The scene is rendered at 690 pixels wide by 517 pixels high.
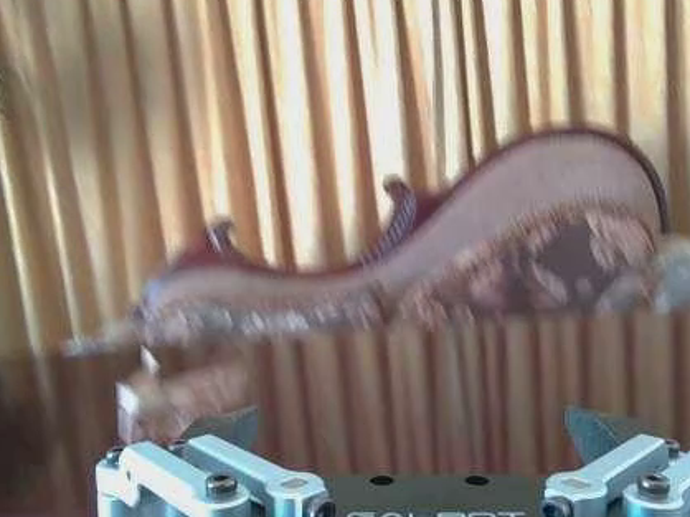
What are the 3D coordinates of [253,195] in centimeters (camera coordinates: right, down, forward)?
(-36.3, -25.1, 262.8)

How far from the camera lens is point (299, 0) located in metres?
2.48

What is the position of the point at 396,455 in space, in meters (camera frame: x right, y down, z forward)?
(0.042, 0.159, 0.517)

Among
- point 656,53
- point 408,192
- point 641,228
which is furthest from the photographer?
point 656,53

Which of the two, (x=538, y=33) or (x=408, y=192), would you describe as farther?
(x=538, y=33)

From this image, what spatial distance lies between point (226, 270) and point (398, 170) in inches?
31.54

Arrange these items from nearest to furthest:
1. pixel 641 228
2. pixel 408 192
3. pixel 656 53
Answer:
pixel 641 228 → pixel 408 192 → pixel 656 53

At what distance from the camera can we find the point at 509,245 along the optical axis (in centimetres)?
172.5

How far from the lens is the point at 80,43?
2.62m

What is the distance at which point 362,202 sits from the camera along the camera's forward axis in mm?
2569

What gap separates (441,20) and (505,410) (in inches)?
83.85

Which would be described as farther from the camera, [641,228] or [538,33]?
[538,33]

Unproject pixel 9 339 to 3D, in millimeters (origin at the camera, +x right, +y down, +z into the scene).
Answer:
(-1427, 346, 2818)

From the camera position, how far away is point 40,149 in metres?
2.70

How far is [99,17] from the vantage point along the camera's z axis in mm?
2593

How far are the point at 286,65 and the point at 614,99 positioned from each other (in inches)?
49.79

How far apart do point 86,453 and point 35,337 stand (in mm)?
2502

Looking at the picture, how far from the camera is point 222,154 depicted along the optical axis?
261.6 cm

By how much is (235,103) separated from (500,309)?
1431 millimetres

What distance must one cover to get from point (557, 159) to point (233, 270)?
3.468 feet

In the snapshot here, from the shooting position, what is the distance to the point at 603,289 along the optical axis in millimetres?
1642

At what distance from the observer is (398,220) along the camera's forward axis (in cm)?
203.2
